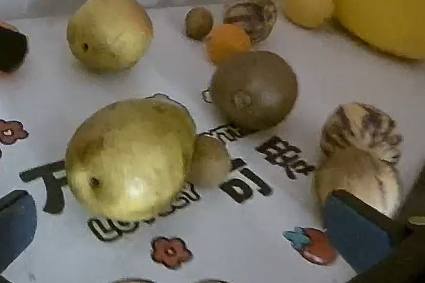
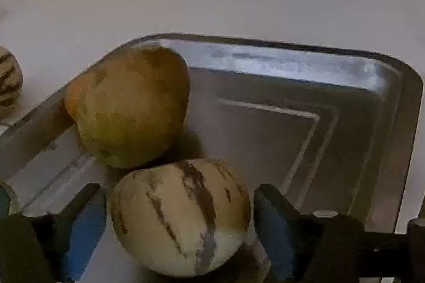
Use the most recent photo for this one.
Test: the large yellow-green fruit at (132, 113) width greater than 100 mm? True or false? False.
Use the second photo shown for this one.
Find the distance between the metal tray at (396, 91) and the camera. 226 mm.
